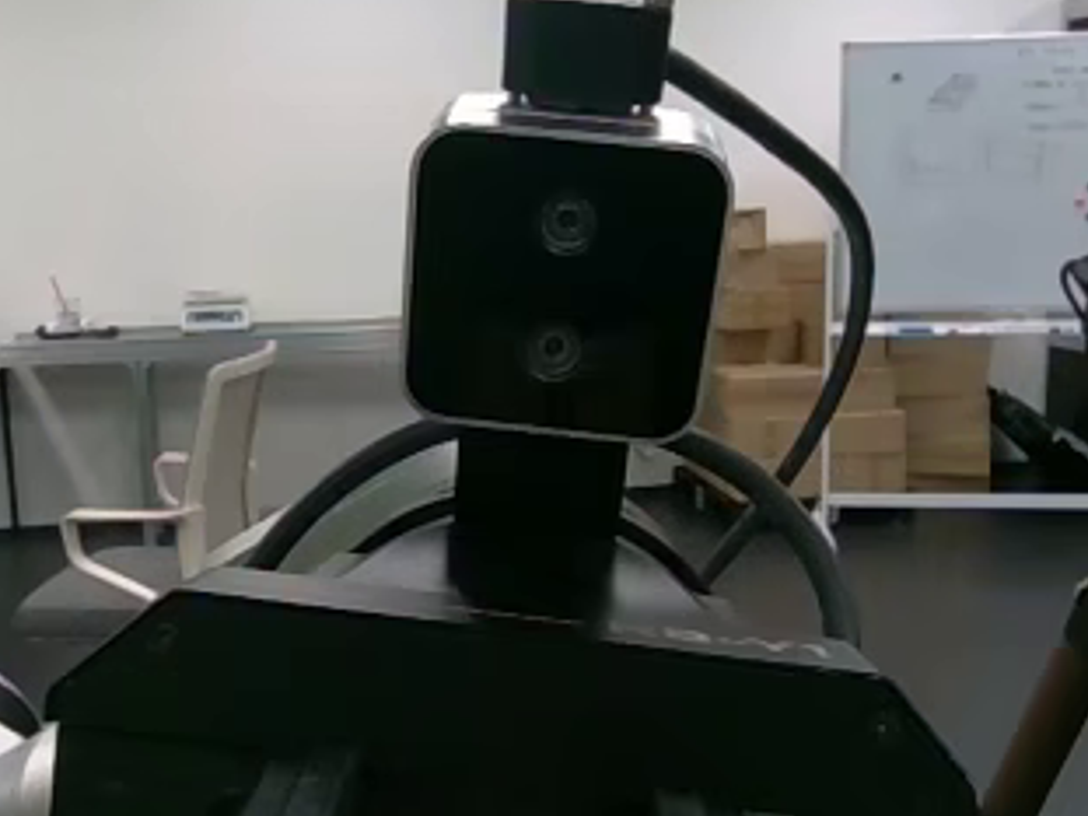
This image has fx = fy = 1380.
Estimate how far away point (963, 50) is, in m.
4.58
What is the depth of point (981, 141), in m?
4.63
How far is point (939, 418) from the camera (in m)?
5.03
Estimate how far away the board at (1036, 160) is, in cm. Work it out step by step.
Physical size ≈ 94.1 cm
Endpoints: (1033, 33), (1040, 313)
Size in pixels = √((1040 − 1033)² + (313 − 33)²) = 280 px
Distance = focal length × physical size ÷ size in pixels = 1380 × 94.1 ÷ 280 = 463.8 cm
